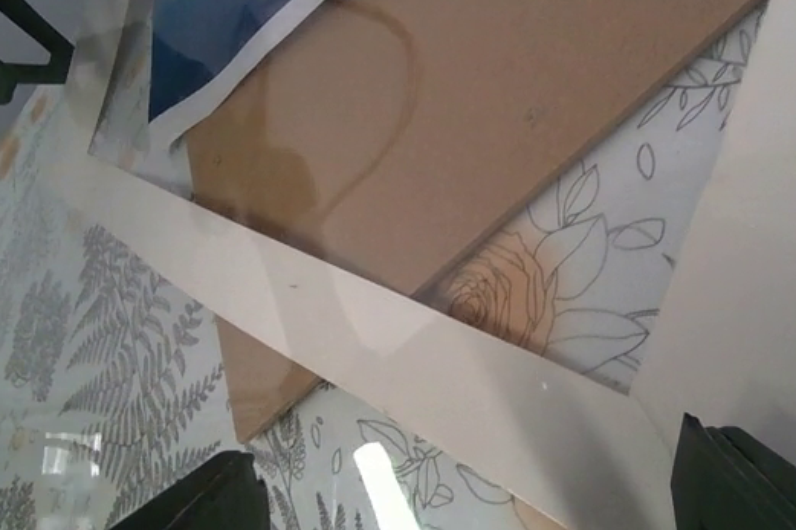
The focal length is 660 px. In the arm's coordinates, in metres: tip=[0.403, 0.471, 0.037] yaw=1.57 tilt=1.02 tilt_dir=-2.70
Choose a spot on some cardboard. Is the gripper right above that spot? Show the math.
Cardboard: pixel (512, 26)
Going straight down, the gripper lands at: (552, 499)
Error right in the image ≈ 0.001 m
Error up in the image ≈ 0.102 m
Image right, in the arm's axes = (cos(yaw), sin(yaw)) = (cos(1.57), sin(1.57)) = (0.001, 1.000)
Image up, in the arm's axes = (-sin(yaw), cos(yaw)) = (-1.000, 0.001)
Move = error right × image right + error up × image up = 0.001 × (0.001, 1.000) + 0.102 × (-1.000, 0.001) = (-0.102, 0.001) m
Target = tip + move = (0.403, 0.471) + (-0.102, 0.001) = (0.301, 0.472) m
Length of the move = √((-0.102)² + 0.001²) = 0.102 m
Lined up (within 0.02 m)? 0.102 ≥ 0.02, so no
